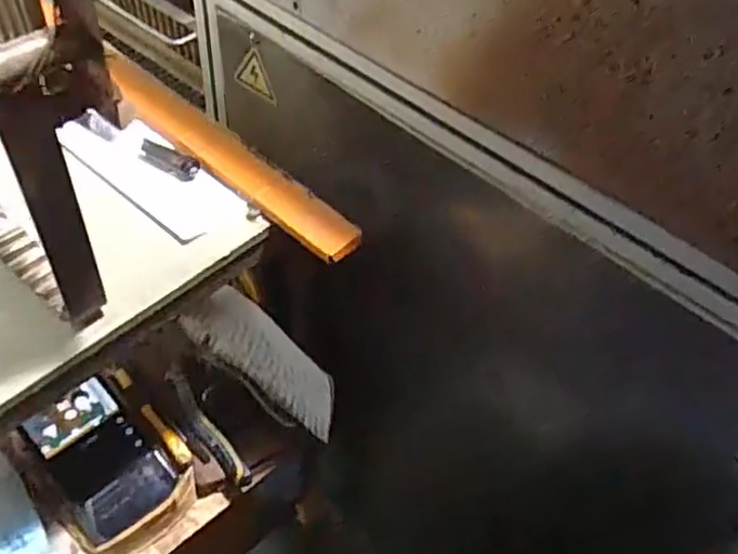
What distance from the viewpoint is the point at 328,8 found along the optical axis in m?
0.457

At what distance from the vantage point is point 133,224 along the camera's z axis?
468 mm

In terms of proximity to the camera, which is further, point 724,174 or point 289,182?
point 289,182

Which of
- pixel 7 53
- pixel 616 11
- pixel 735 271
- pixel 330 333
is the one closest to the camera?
pixel 7 53

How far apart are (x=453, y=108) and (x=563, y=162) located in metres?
0.080

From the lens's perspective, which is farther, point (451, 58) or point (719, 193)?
point (451, 58)

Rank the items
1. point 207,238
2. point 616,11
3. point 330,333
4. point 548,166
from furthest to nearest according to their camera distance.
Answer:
point 330,333, point 207,238, point 548,166, point 616,11

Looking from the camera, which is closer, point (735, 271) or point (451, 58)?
point (735, 271)

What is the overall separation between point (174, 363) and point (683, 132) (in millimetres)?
489

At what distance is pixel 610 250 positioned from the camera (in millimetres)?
407

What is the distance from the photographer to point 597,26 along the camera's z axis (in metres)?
0.339

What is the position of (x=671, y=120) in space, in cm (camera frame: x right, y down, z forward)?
(15.4, -7.9, 34.7)

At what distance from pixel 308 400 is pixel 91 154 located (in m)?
0.269

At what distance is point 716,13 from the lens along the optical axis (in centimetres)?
30.2

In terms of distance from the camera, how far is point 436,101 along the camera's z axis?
17.44 inches

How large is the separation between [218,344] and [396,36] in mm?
372

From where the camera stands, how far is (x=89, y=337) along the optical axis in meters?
0.412

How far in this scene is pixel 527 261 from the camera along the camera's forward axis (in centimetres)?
69.7

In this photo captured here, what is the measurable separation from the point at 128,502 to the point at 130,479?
0.019 meters

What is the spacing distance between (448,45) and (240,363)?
0.383 metres

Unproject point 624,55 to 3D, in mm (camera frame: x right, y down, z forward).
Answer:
(128, -110, 341)

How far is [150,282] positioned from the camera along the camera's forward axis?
43.9 centimetres

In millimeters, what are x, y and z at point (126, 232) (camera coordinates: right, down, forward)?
(-165, -30, 463)
